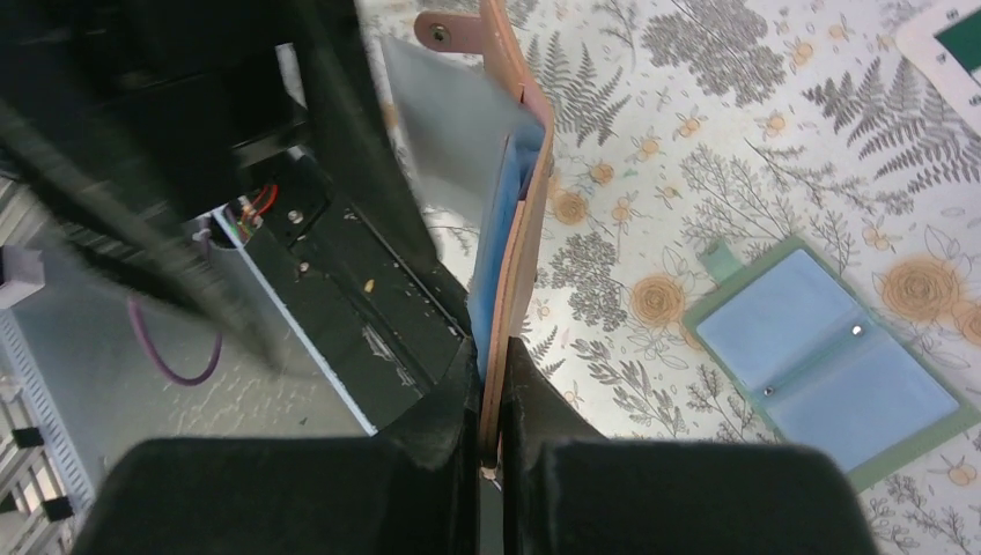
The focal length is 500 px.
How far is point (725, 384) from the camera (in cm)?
37.0
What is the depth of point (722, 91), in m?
0.40
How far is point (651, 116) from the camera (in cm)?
41.3
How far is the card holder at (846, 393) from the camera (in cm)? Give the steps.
Real size ≈ 10.0 cm
Edges: (774, 428), (877, 321)
Apparent size = √((877 - 774)² + (428 - 321)²) = 149 px
Distance from the camera = focal length · real size / apparent size = 500 · 10.0 / 149 = 33.6 cm
